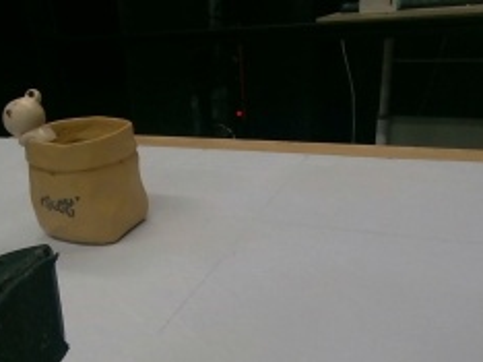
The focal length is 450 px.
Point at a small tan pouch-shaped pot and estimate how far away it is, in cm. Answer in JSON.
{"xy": [85, 181], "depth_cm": 30.2}
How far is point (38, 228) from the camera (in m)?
0.364
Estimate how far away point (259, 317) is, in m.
0.240
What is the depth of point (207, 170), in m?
0.450
